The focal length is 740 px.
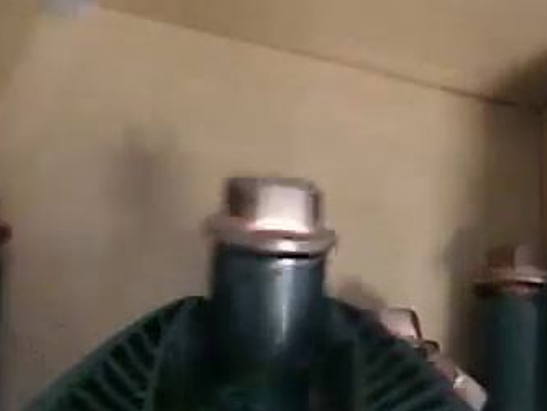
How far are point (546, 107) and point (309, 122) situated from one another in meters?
0.07

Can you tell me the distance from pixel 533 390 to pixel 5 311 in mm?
114

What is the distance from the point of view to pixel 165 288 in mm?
173

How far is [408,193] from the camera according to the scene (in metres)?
0.19

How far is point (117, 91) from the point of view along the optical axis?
7.59 inches

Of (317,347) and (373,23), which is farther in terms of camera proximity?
(373,23)

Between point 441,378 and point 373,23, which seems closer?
point 441,378

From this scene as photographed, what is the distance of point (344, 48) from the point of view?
199 millimetres

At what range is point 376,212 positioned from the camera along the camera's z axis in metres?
0.19

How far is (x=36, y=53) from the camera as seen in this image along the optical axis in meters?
0.19

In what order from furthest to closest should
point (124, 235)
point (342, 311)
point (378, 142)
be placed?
point (378, 142) → point (124, 235) → point (342, 311)

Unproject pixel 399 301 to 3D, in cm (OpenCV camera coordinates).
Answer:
(3.1, 2.3, 18.0)

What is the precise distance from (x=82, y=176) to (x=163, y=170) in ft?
0.06

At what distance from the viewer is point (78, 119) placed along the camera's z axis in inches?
7.41

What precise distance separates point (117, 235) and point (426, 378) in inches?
3.87

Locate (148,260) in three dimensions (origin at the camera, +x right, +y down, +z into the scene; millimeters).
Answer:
(-29, 13, 176)

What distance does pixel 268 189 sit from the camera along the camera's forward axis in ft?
0.35

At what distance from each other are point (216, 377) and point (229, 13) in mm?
113

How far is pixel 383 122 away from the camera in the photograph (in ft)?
0.66

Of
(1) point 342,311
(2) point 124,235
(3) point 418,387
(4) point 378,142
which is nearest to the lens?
(3) point 418,387

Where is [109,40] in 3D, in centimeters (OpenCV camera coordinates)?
(-4.4, -4.5, 19.8)

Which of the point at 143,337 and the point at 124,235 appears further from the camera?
the point at 124,235

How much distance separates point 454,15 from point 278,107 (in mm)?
51
